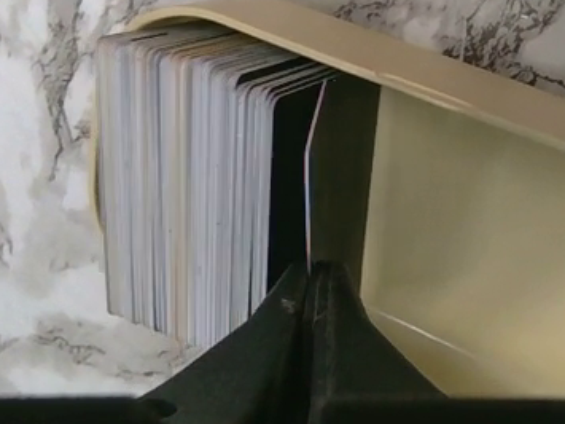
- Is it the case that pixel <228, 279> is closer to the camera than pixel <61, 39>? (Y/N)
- Y
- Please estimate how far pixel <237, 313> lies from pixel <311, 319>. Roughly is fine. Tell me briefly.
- 3 in
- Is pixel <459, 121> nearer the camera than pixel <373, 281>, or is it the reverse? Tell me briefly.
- Pretty sure it's pixel <459, 121>.
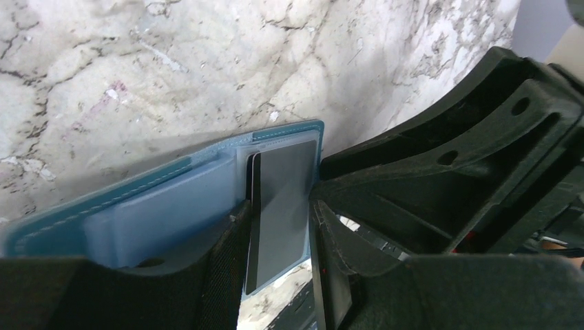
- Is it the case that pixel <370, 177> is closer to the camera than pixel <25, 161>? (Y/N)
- N
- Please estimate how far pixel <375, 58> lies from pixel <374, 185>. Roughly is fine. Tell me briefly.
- 4 in
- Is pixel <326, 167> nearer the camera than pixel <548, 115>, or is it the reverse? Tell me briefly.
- Pretty sure it's pixel <548, 115>.
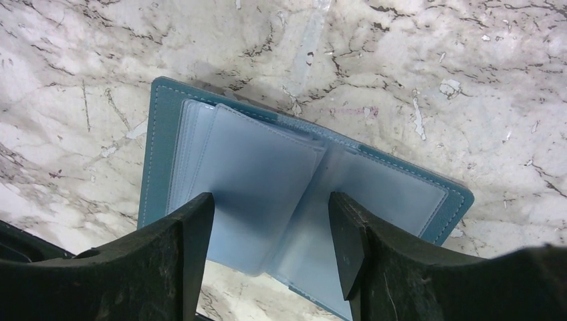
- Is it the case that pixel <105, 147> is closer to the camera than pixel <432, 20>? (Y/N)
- N
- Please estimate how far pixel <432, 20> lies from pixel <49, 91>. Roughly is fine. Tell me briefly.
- 8 in
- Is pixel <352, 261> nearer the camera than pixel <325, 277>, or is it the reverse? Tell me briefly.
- Pretty sure it's pixel <352, 261>.
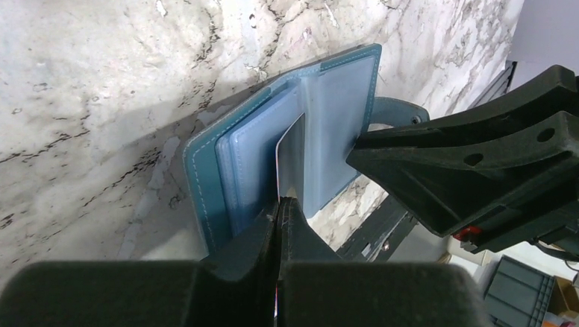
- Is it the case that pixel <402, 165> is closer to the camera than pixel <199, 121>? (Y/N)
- N
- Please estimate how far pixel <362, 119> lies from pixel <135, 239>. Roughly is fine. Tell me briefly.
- 6 in
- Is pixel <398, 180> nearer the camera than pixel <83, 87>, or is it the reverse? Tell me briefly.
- Pretty sure it's pixel <83, 87>.
